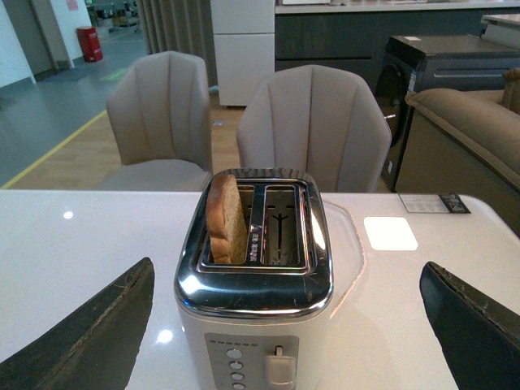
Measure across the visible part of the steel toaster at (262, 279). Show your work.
True span ~ 14.6 cm
Endpoints: (175, 279), (332, 279)
Span in the image = 332 - 175 = 157 px
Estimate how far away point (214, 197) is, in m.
0.34
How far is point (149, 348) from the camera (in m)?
0.45
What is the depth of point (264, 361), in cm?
29.0
